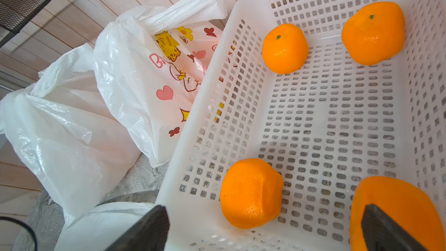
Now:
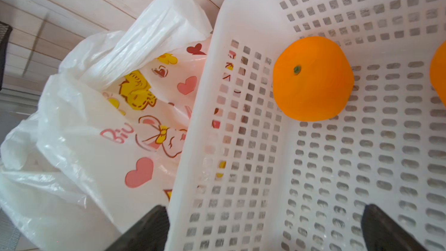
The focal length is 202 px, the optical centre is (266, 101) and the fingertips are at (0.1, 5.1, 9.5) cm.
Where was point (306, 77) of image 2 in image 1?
[283, 41]
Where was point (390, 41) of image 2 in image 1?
[327, 31]
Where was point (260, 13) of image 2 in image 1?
[259, 8]
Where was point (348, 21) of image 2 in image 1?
[306, 18]
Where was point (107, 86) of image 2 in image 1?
[155, 33]
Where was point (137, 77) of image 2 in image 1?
[168, 38]
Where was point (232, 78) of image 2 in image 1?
[239, 39]
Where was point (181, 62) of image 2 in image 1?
[195, 40]
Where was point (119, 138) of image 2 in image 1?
[160, 63]
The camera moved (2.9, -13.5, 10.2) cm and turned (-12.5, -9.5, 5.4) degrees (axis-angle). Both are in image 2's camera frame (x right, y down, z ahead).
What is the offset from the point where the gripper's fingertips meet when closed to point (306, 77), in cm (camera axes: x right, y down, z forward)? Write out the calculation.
Match in image 1: (283, 41)
Lens distortion: small
Without the rotation = (283, 41) rotated by (12.5, 9.5, -5.4) degrees = (312, -17)
Shift in y = -17 − 77 = -94 px
Pixels from centre = -17 − 101 = -118 px
Depth = (focal length × move down − pixels from centre × move ahead) ÷ shift = (202 × (-13.5) − (-118) × 10.2) ÷ (-94) = (-2727 − (-1203.6)) ÷ (-94) = -1523.4 ÷ (-94) = 16.2 cm
Right of the camera = (x − centre x) × depth ÷ focal length = (306 − 266) × 16.2 ÷ 202 = 3.2 cm
Down from the camera = (y − centre y) × depth ÷ focal length = (77 − 101) × 16.2 ÷ 202 = -1.9 cm
Offset = (right, down, depth) − fingertips = (3.2, -1.9, 16.2) − (0.1, 5.1, 9.5) = (3.1, -7.0, 6.7) cm
Would the fingertips close on that exact spot? no
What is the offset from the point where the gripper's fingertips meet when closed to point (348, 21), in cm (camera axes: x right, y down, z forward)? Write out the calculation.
Match in image 1: (306, 18)
Lens distortion: small, but non-square pixels can throw off triangulation
Estimated depth ≈ 17.7 cm
Right of the camera ≈ 7.2 cm
Down from the camera ≈ -6.6 cm
Offset = (right, down, depth) − fingertips = (7.2, -6.6, 17.7) − (0.1, 5.1, 9.5) = (7.1, -11.7, 8.2) cm
Would the fingertips close on that exact spot? no
